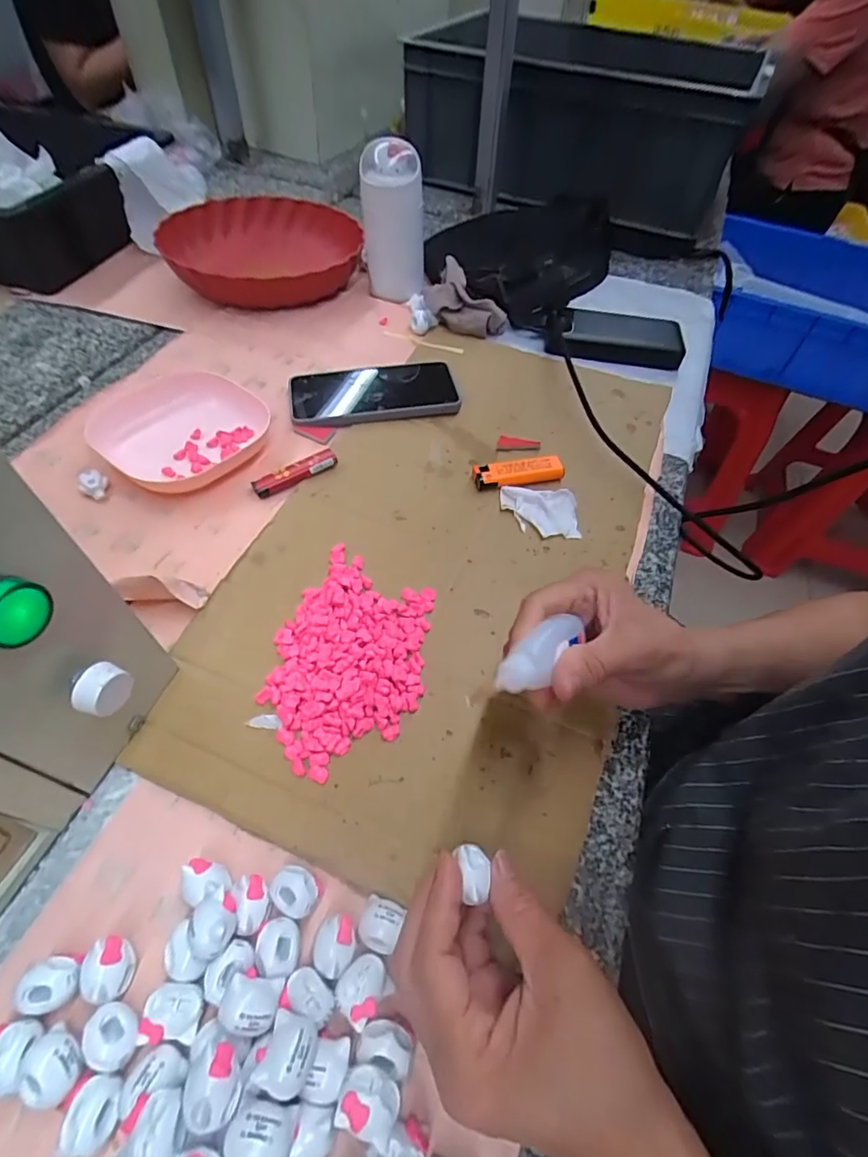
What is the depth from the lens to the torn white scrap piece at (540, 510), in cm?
43.0
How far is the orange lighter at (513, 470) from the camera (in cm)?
45.1
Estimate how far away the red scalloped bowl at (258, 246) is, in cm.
61.8
